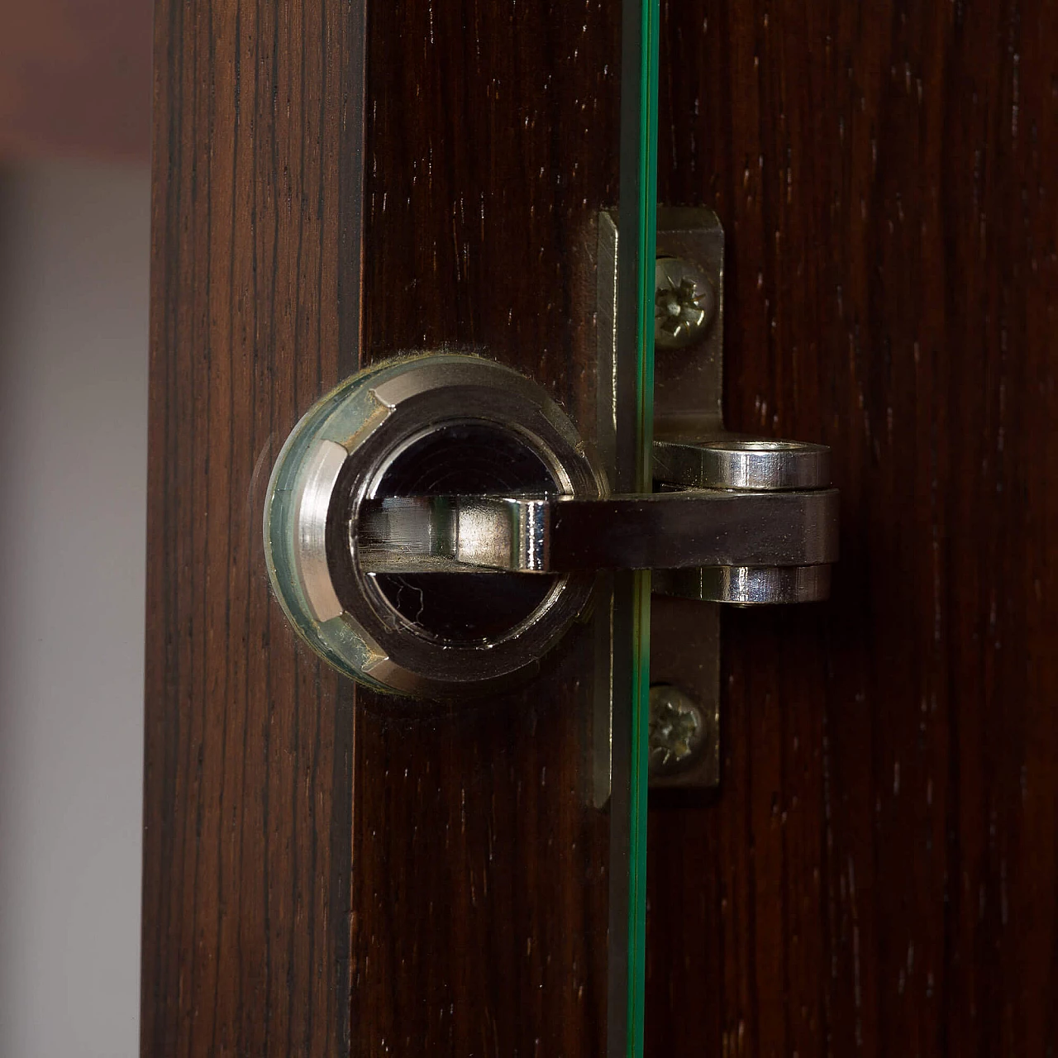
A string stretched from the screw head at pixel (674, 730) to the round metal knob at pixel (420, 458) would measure 2.2 inches.
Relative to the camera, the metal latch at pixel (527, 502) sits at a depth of 6.2 inches.
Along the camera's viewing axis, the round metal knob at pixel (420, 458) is 6.4 inches out.
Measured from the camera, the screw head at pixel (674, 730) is 8.0 inches away.
